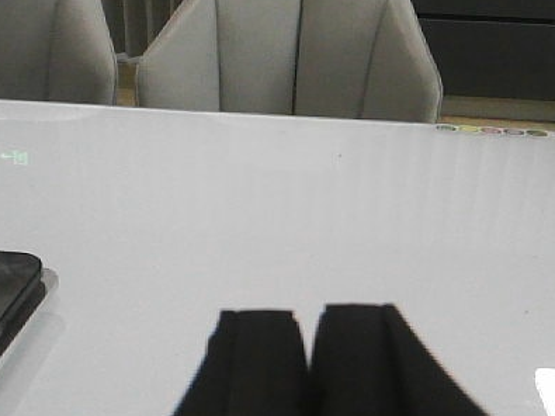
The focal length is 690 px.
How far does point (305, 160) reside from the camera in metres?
0.741

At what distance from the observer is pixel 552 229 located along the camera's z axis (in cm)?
60.9

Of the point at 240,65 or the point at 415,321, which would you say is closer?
the point at 415,321

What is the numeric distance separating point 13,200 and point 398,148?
1.338 feet

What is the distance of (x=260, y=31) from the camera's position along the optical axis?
3.750 feet

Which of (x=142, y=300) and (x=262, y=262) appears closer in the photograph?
(x=142, y=300)

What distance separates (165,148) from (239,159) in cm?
8.7

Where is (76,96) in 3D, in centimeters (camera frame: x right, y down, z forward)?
(-31.8, -17.7, 109.9)

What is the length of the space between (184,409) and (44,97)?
114.3cm

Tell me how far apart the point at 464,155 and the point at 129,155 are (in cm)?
36.7

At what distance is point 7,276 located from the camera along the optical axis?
43.8cm

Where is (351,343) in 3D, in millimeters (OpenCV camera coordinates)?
(12, 21, 109)

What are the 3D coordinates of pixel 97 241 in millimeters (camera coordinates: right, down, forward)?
(-144, 26, 563)

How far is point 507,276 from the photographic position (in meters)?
0.533

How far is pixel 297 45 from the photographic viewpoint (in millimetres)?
1155

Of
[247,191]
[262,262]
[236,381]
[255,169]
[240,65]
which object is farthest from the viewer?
[240,65]

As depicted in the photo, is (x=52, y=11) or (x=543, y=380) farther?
(x=52, y=11)

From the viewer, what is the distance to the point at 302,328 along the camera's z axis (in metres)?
0.460

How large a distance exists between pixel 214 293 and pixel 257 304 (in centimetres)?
3.4

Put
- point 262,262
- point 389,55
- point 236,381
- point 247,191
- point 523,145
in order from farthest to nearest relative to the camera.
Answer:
1. point 389,55
2. point 523,145
3. point 247,191
4. point 262,262
5. point 236,381

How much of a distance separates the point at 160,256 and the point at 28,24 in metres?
0.759

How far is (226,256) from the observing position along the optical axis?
1.791 feet

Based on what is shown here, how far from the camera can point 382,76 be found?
1.073m
